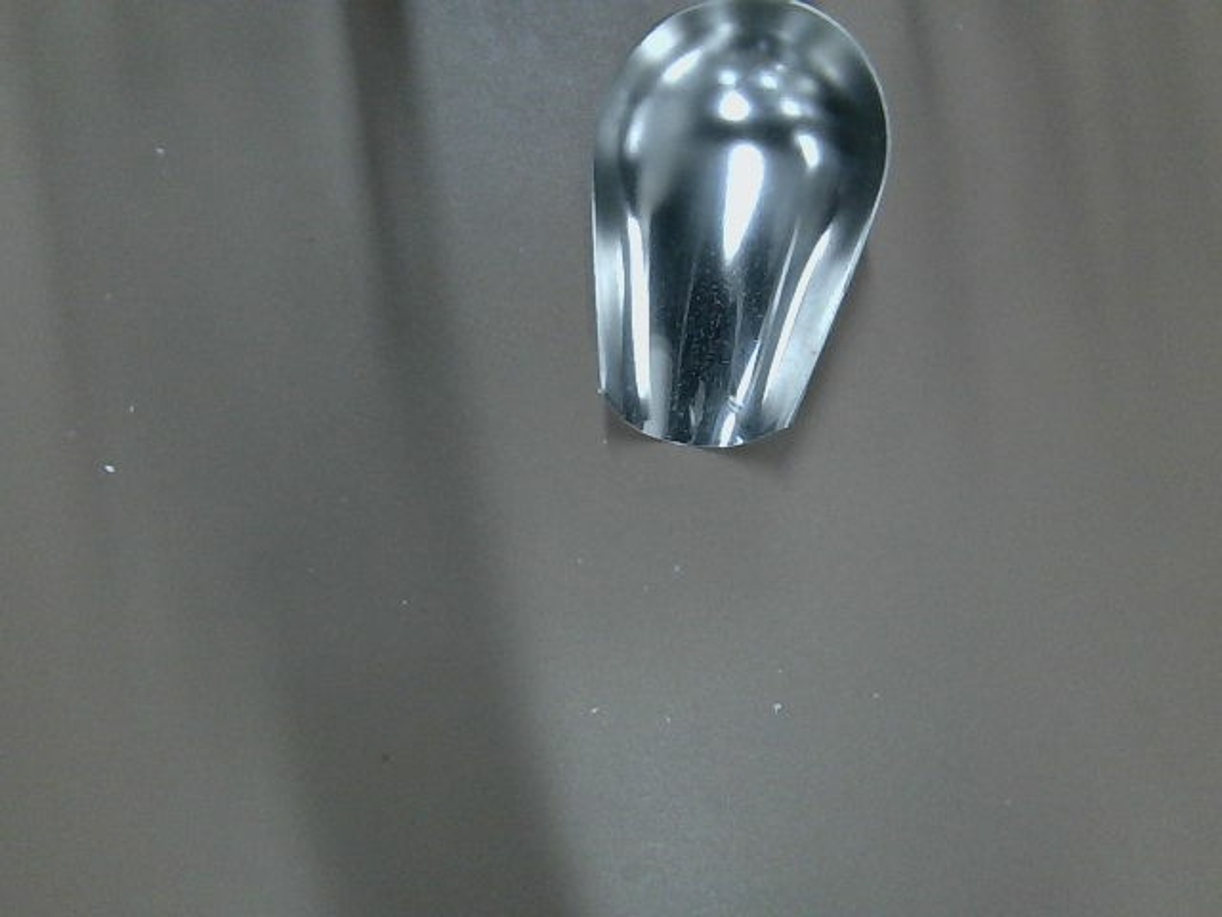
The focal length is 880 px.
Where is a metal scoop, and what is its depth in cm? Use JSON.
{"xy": [739, 151], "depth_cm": 30.0}
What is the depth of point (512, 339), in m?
0.328
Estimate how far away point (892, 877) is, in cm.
32.8
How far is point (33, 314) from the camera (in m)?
0.326
